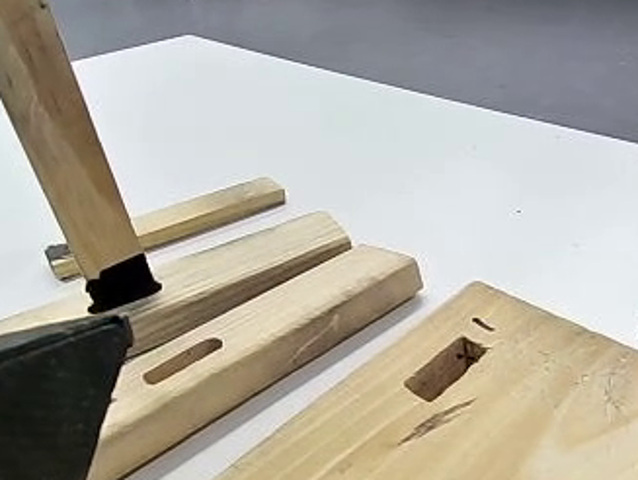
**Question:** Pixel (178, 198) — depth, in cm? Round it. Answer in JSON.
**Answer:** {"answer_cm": 41}

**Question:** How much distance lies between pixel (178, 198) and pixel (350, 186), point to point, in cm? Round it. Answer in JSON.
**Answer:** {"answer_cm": 11}

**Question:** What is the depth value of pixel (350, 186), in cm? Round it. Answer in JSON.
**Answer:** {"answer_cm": 40}

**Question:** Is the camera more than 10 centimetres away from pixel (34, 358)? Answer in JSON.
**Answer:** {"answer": false}

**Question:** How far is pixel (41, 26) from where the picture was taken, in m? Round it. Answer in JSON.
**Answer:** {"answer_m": 0.21}

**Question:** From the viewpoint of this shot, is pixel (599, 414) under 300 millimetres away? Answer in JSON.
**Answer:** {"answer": true}

